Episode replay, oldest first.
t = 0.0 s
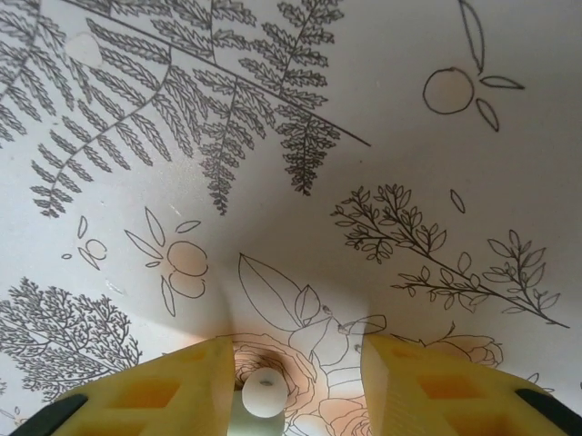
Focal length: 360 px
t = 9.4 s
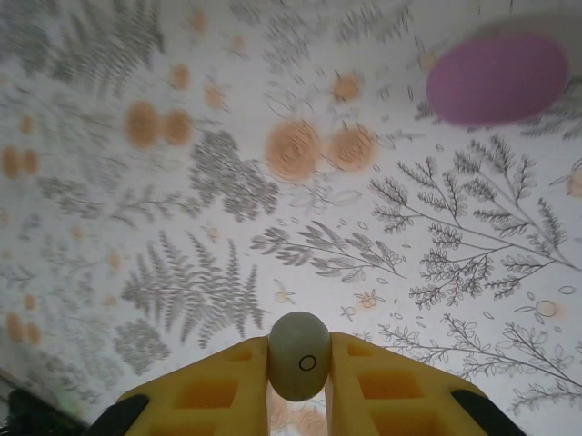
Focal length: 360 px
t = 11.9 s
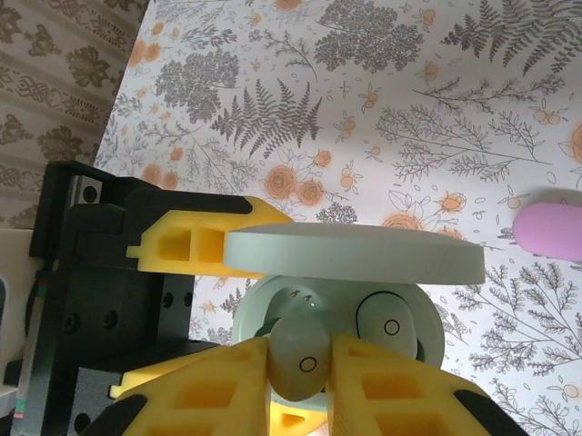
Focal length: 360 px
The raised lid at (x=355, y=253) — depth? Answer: About 6.4 cm.
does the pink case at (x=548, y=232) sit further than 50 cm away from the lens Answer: No.
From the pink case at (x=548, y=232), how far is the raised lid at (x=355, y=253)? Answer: About 26.9 cm.
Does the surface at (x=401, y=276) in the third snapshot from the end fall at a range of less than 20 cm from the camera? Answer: Yes.
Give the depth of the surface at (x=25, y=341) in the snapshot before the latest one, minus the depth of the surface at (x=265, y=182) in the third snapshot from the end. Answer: 35.2 cm.
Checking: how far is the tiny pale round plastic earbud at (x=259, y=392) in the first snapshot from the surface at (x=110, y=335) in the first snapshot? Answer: About 4.7 cm.
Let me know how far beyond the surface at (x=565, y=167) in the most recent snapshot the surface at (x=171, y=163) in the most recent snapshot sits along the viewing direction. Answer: About 21.1 cm.
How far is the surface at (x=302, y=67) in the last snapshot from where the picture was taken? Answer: About 41.7 cm.
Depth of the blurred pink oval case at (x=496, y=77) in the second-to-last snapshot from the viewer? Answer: About 16.4 cm.
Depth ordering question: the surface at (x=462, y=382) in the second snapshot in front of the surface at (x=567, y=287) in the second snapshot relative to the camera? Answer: Yes.
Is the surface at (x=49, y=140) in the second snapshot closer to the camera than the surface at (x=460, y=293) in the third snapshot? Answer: No.
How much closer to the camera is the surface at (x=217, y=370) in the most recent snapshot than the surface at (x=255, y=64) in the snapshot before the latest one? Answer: 17.6 cm.
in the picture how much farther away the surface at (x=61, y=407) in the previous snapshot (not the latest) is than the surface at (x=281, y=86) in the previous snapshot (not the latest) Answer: About 16.5 cm.
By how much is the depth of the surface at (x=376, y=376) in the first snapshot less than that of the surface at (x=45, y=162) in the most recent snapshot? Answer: 51.0 cm.
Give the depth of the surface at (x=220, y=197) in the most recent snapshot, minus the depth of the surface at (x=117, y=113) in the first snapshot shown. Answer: 3.8 cm.
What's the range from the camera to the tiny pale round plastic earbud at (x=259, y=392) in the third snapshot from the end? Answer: About 10.1 cm.
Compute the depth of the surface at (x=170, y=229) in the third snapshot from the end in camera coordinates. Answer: About 8.4 cm.
